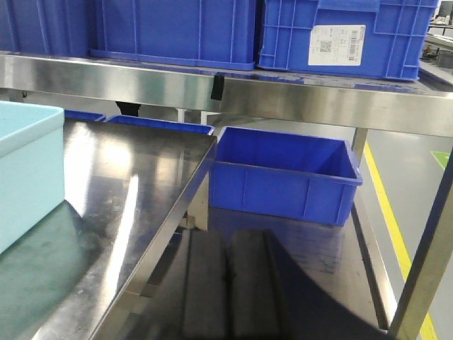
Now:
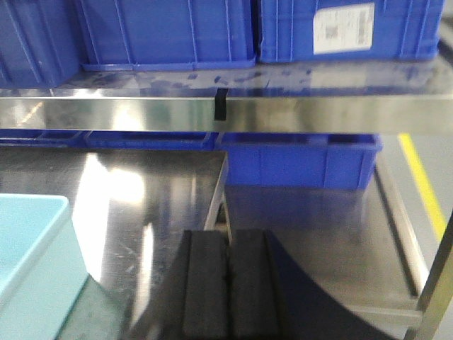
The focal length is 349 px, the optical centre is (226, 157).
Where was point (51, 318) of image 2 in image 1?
[20, 217]
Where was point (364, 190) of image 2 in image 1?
[341, 227]
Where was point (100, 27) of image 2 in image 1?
[114, 16]
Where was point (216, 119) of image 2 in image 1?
[212, 98]
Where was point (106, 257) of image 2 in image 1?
[84, 191]
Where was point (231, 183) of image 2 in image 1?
[212, 204]
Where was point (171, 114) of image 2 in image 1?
[168, 88]
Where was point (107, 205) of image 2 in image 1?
[92, 157]
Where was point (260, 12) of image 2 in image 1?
[263, 22]
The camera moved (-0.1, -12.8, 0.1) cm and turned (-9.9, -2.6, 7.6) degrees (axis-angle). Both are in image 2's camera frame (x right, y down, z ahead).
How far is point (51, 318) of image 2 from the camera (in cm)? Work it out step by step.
Match in image 1: (20, 217)
Lens distortion: small
Without the rotation = (20, 217) rotated by (9.9, 2.6, -7.6) degrees = (50, 180)
Disparity in y = 180 - 318 = -138 px
Pixels from centre = 180 - 157 = 23 px
Depth = (focal length * move down - pixels from centre * move ahead) / disparity = (349 * (-12.8) - 23 * 0.1) / (-138) = (-4467.2 - 2.3) / (-138) = -4469.5 / (-138) = 32.4 cm
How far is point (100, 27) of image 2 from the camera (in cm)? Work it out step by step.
Match in image 1: (114, 16)
Lens distortion: small
Without the rotation = (114, 16) rotated by (9.9, 2.6, -7.6) degrees = (99, -40)
Disparity in y = -40 - 27 = -67 px
Pixels from centre = -40 - 157 = -197 px
Depth = (focal length * move down - pixels from centre * move ahead) / disparity = (349 * (-12.8) - (-197) * 0.1) / (-67) = (-4467.2 - (-19.7)) / (-67) = -4447.5 / (-67) = 66.4 cm
